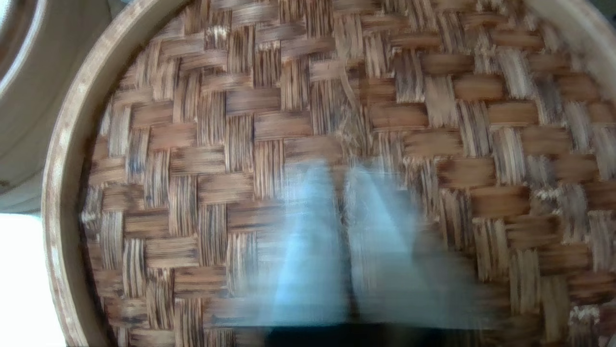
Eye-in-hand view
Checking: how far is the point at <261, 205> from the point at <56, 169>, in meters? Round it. Straight line: 0.10m.
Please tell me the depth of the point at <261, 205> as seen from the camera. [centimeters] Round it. Depth: 15cm.
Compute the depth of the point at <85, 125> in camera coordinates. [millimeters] 156mm from the camera.
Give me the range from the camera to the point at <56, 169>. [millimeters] Somewhere near 150mm.
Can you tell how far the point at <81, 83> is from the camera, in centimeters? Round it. About 15cm.
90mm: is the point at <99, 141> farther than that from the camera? yes
